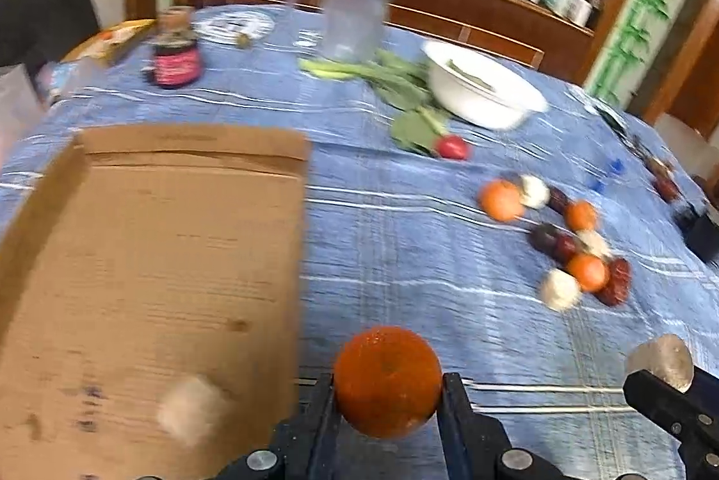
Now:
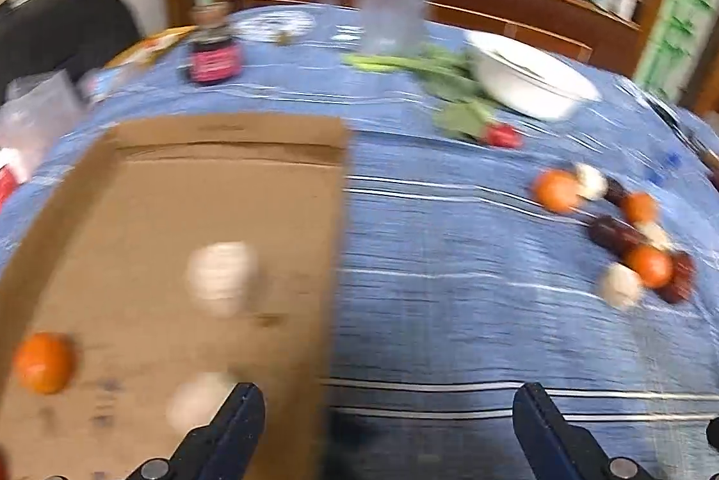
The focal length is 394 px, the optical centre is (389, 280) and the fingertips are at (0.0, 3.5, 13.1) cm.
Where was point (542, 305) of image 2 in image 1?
[486, 308]
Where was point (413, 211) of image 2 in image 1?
[368, 220]
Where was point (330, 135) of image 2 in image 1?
[292, 147]
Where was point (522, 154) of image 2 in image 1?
[470, 165]
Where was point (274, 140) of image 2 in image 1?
[237, 150]
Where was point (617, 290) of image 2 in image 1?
[557, 294]
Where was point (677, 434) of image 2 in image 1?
[614, 424]
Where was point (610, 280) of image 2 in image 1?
[550, 284]
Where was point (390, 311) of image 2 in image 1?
[347, 316]
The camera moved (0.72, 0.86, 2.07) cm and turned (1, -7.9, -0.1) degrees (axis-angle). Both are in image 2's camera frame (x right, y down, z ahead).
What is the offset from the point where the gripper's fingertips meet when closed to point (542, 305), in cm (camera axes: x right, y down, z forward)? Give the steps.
Same point in image 1: (486, 308)
Lens distortion: small
Without the rotation = (486, 308) rotated by (-1, 7.9, 0.1) degrees = (546, 317)
Shift in y = 317 - 305 = 12 px
Pixels from centre = 317 - 280 = 37 px
Depth = (focal length * move down - pixels from centre * move ahead) / shift = (394 * 0.86 - 37 * 2.07) / 12 = (338.84 - 76.59) / 12 = 262.25 / 12 = 21.9 cm
Right of the camera ≈ 9.0 cm
Down from the camera ≈ 1.5 cm
From the fingertips = (right, down, depth) - fingertips = (9.0, 1.5, 21.9) - (0.0, 3.5, 13.1) = (9.0, -2.0, 8.8) cm
Between the fingers? no
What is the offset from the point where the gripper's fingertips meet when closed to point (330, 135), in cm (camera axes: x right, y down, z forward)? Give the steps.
Same point in image 1: (292, 147)
Lens distortion: small
Without the rotation = (292, 147) rotated by (-1, 7.9, 0.1) degrees = (349, 158)
Shift in y = 158 - 135 = 23 px
Pixels from centre = 158 - 280 = -122 px
Depth = (focal length * move down - pixels from centre * move ahead) / shift = (394 * 0.86 - (-122) * 2.07) / 23 = (338.84 - (-252.54)) / 23 = 591.38 / 23 = 25.7 cm
Right of the camera ≈ -4.1 cm
Down from the camera ≈ -10.0 cm
From the fingertips = (right, down, depth) - fingertips = (-4.1, -10.0, 25.7) - (0.0, 3.5, 13.1) = (-4.1, -13.5, 12.6) cm
Between the fingers? no
